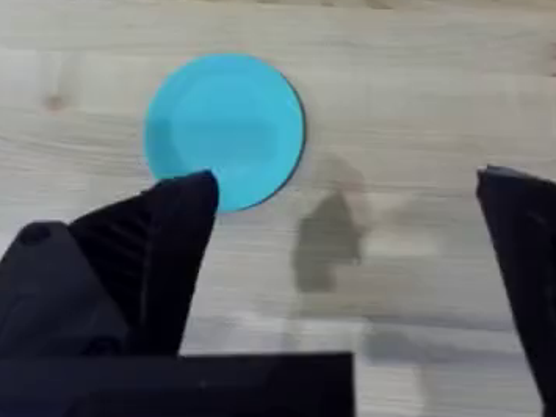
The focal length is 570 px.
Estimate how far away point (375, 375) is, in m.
0.385
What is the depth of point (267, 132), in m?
0.409
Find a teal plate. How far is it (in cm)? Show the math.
Pixel: (223, 118)
Edges: (156, 91), (296, 165)
Apparent span = √((296 − 156)² + (165 − 91)²) = 158 px
True span ≈ 11.7 cm
Distance from the camera = focal length × true span / apparent span = 570 × 11.7 / 158 = 42.2 cm
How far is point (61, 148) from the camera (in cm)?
42.0
